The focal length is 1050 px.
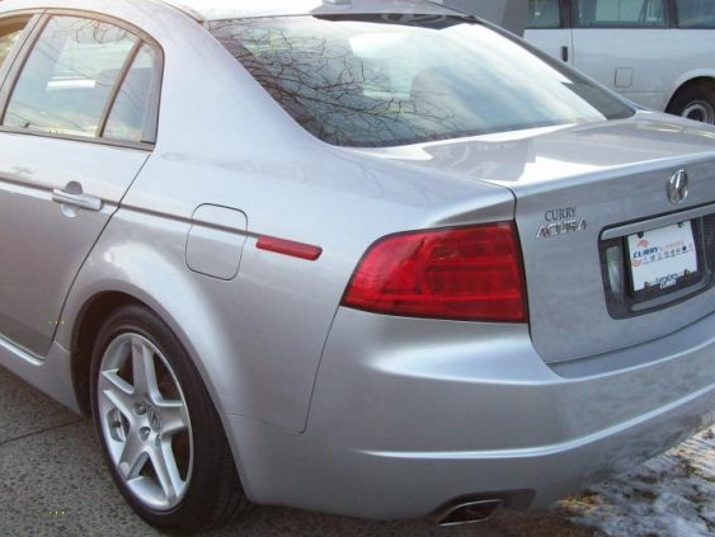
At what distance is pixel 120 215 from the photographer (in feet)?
10.1

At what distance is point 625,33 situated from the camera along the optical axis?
10.1m

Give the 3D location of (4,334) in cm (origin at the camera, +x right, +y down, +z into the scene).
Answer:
(-131, 24, 382)

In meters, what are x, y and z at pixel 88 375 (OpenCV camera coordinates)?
(-0.91, 0.36, 3.49)

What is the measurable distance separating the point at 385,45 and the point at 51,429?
1.92 m

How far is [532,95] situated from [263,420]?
58.0 inches

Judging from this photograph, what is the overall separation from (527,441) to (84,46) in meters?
2.07

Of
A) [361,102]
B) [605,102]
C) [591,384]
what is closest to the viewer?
[591,384]

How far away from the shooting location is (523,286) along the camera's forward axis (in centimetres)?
252

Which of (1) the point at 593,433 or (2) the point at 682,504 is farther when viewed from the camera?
(2) the point at 682,504

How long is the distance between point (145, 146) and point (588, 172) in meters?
1.32

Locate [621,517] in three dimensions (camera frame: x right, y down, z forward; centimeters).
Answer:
(82, 78, 333)

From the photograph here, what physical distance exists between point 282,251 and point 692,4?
29.6 feet

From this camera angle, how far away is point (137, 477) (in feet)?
10.7

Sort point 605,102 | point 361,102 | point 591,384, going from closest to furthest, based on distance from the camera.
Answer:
point 591,384
point 361,102
point 605,102

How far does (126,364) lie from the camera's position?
327 cm

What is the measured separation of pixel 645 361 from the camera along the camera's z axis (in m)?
2.72

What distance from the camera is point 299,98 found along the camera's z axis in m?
2.97

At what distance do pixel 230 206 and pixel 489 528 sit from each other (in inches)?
53.0

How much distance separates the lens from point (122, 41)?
342 cm

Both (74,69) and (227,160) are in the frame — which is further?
(74,69)

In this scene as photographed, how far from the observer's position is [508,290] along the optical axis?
98.8 inches

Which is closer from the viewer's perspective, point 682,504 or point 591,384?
point 591,384
